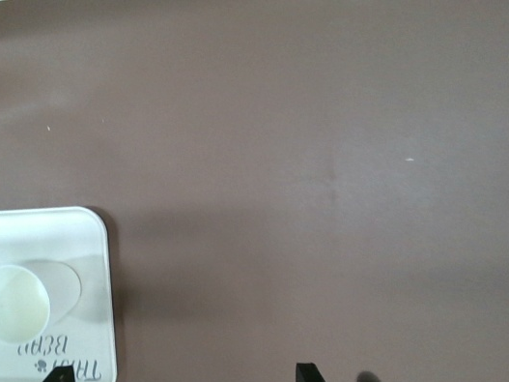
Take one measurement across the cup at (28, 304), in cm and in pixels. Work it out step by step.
Physical size ≈ 7.1 cm
Opposite edges: (25, 264), (32, 339)
Apparent size = √((32 − 25)² + (339 − 264)²) = 75 px
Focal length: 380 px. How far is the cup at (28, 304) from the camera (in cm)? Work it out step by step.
Depth = focal length × physical size ÷ apparent size = 380 × 7.1 ÷ 75 = 36.0 cm
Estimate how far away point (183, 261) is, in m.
0.406
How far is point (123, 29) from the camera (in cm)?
39.7
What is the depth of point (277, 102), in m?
0.380
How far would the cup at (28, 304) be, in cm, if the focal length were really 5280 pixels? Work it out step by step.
Depth = focal length × physical size ÷ apparent size = 5280 × 7.1 ÷ 75 = 499.8 cm
